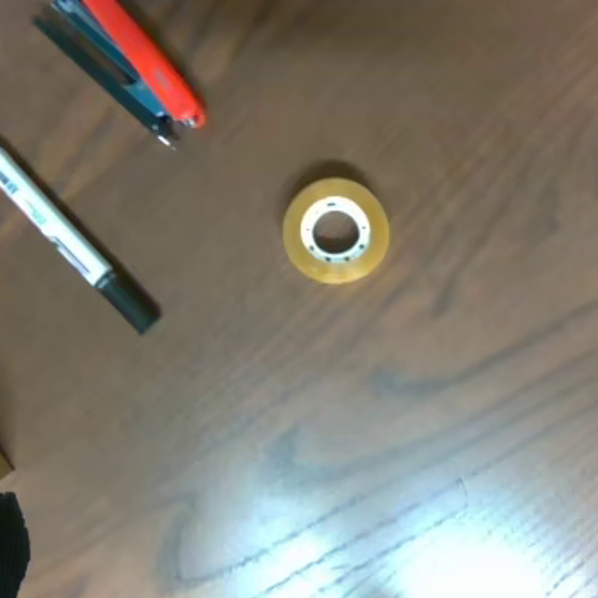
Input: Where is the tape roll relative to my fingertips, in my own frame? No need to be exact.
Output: 1 cm to the right, 0 cm up, 23 cm forward
